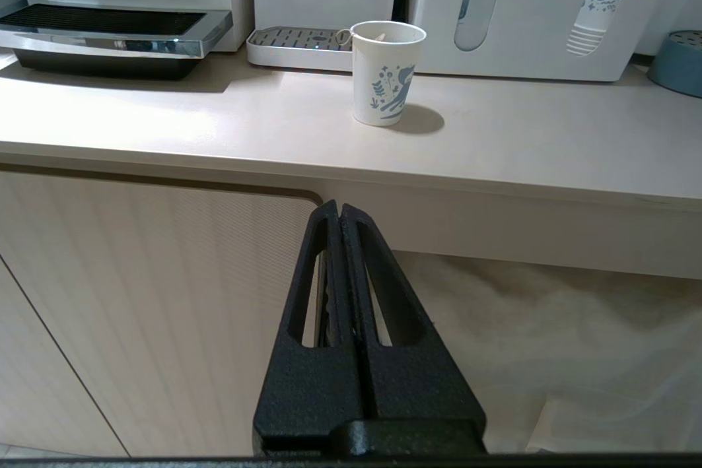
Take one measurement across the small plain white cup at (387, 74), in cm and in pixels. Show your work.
Physical size ≈ 10.4 cm
Opposite edges: (387, 21), (387, 125)
Apparent size = 125 - 21 = 104 px
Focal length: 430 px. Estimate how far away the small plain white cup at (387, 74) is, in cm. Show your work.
Distance = focal length · physical size / apparent size = 430 · 10.4 / 104 = 43.0 cm
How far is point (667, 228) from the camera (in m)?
0.396
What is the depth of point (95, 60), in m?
0.525
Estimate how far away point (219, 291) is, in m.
0.528
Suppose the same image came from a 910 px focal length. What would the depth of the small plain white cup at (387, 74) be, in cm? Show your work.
Distance = focal length · physical size / apparent size = 910 · 10.4 / 104 = 91.0 cm
